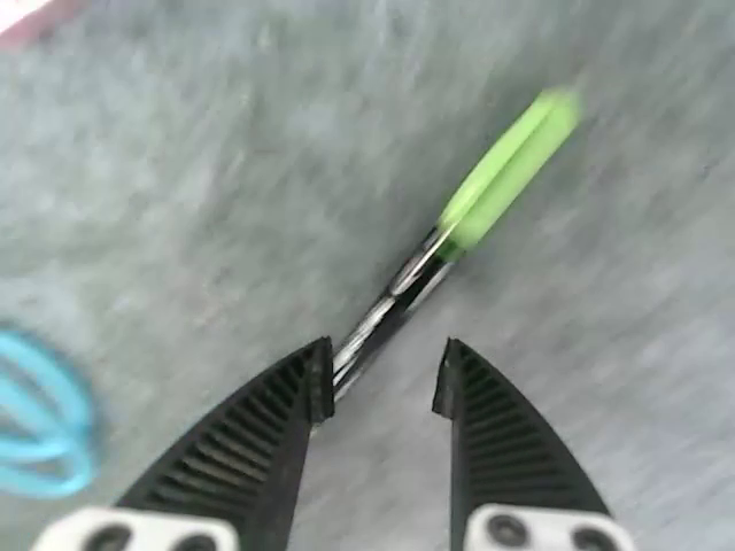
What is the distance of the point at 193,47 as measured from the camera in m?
0.12

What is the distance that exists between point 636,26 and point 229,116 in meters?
0.10

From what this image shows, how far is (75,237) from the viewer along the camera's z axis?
0.458 ft

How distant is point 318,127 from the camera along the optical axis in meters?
0.13

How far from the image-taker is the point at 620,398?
0.16 meters

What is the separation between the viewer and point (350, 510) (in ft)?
0.58

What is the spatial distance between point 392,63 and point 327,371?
7.5cm

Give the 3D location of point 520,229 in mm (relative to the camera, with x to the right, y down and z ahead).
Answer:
(43, -11, 140)

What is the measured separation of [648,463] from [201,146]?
0.17m

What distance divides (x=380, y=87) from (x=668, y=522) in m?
0.18

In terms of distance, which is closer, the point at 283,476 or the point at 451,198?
the point at 283,476

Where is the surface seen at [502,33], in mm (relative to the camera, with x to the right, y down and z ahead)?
(33, -55, 122)

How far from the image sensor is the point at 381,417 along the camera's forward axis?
0.16 meters

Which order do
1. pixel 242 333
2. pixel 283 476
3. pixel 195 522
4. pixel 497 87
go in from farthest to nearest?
pixel 242 333
pixel 497 87
pixel 283 476
pixel 195 522

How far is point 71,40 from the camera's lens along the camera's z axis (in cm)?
12.3

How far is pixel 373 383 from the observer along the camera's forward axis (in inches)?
6.19

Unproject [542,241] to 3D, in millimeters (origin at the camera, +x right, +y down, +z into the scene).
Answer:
(49, -7, 142)

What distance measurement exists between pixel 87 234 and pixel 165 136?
35mm

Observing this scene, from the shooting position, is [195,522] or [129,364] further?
[129,364]

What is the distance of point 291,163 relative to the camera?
0.435ft

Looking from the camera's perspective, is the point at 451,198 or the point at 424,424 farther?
the point at 424,424

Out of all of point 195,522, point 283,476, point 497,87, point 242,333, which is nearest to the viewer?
point 195,522

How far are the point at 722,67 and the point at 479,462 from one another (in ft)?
0.37
